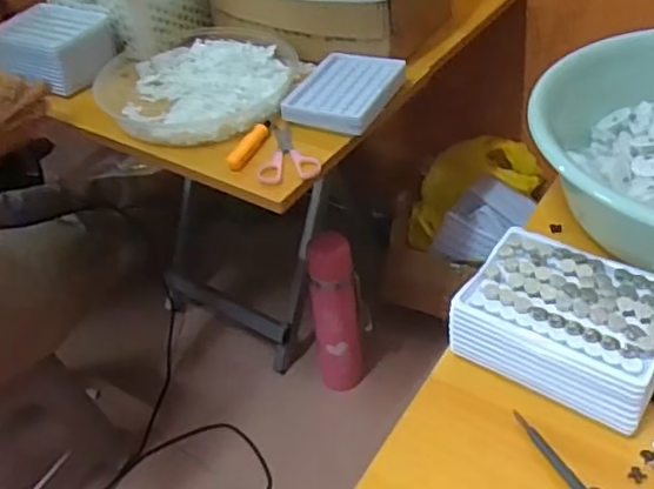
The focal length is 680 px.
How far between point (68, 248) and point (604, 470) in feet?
2.137

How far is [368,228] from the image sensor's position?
3.648ft

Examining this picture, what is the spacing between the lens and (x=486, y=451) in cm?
42.9

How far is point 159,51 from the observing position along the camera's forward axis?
795mm

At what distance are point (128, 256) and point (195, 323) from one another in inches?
7.67

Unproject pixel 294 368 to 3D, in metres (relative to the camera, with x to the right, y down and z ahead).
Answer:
(-0.050, 0.190, 1.046)

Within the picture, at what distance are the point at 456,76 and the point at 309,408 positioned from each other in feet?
1.982

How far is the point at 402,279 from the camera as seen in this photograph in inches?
40.88

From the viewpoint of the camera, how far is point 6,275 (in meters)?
0.719

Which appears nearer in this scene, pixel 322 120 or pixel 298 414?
pixel 322 120

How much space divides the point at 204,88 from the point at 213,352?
0.474 metres

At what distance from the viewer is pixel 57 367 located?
2.797 ft

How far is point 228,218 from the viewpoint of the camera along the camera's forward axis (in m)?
1.122

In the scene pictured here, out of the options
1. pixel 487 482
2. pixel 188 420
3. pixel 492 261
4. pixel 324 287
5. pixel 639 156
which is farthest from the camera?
pixel 188 420

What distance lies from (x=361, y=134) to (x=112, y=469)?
595mm

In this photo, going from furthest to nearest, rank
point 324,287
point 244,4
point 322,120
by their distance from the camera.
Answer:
point 324,287
point 244,4
point 322,120

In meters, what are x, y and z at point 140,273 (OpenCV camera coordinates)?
(-0.280, 0.043, 1.025)

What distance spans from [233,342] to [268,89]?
474mm

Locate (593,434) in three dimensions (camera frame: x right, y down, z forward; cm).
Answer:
(16.8, 12.0, 43.0)

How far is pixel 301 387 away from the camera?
1025 mm

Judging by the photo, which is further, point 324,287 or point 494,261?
point 324,287

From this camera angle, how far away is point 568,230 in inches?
22.16

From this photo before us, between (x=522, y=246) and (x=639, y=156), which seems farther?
(x=639, y=156)
